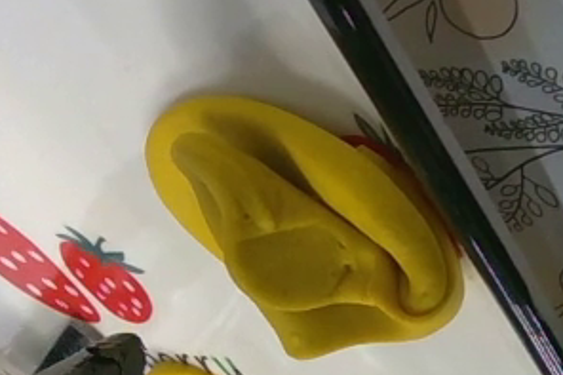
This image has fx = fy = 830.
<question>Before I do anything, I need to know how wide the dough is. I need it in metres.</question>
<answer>0.032</answer>
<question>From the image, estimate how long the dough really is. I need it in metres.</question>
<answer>0.056</answer>
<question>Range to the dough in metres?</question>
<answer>0.135</answer>
